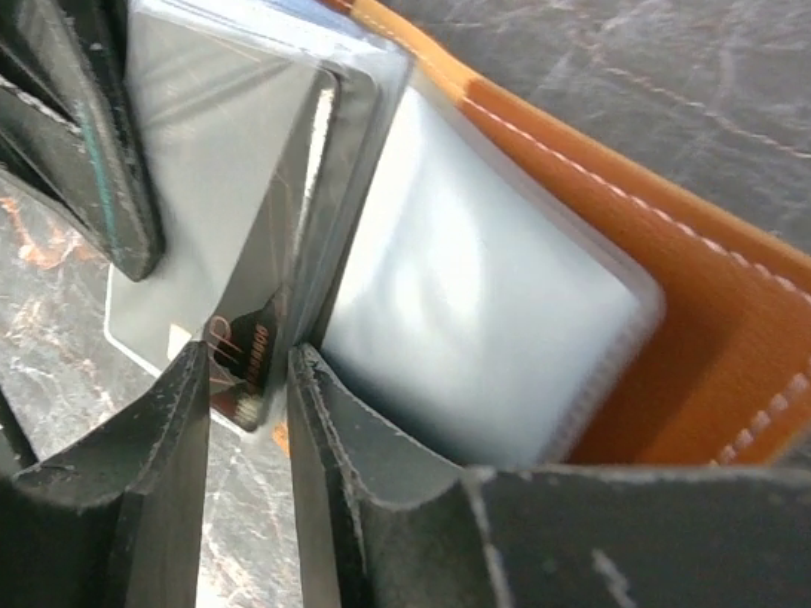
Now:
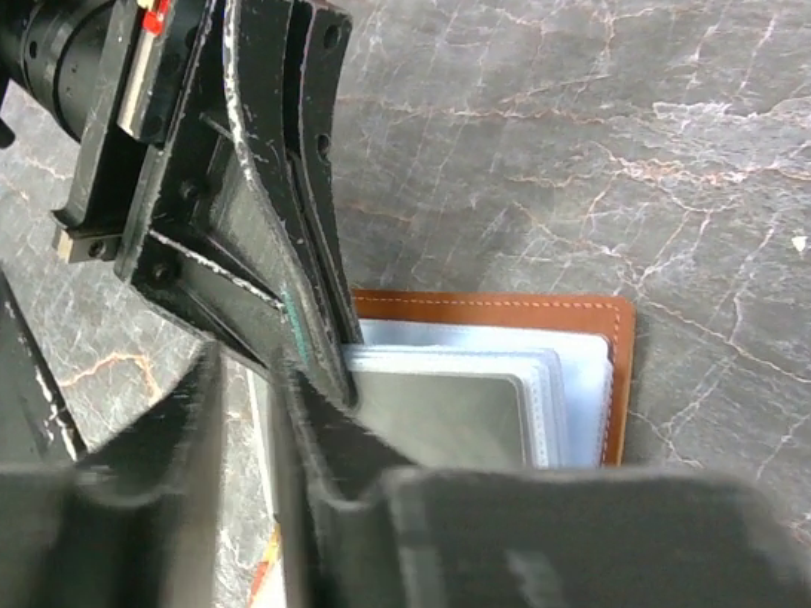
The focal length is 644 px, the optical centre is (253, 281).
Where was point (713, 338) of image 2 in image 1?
[688, 109]
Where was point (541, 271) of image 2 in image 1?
[468, 41]
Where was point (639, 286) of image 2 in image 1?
[595, 47]
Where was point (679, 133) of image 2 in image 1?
out of view
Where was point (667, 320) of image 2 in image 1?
[630, 90]
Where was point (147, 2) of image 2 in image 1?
out of view
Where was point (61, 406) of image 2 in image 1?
out of view
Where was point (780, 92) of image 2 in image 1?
out of view
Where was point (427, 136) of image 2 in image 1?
out of view
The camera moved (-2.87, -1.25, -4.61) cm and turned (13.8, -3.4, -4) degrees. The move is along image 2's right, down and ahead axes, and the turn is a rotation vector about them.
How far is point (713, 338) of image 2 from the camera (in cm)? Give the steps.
Match in image 1: (688, 109)
Lens distortion: small
Without the rotation = (688, 109) rotated by (-13.8, 3.4, 4) degrees = (738, 296)
Disparity in y = 296 - 338 = -42 px
Pixels from centre = 296 - 281 = 15 px
Depth = (focal length * move down - pixels from centre * move ahead) / disparity = (644 * (-1.25) - 15 * (-4.61)) / (-42) = (-805 - (-69.15)) / (-42) = -735.85 / (-42) = 17.5 cm
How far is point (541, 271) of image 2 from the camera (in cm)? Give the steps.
Match in image 1: (468, 41)
Lens distortion: small
Without the rotation = (468, 41) rotated by (-13.8, 3.4, 4) degrees = (509, 219)
Disparity in y = 219 - 271 = -52 px
Pixels from centre = 219 - 281 = -62 px
Depth = (focal length * move down - pixels from centre * move ahead) / disparity = (644 * (-1.25) - (-62) * (-4.61)) / (-52) = (-805 - 285.82) / (-52) = -1090.82 / (-52) = 21.0 cm
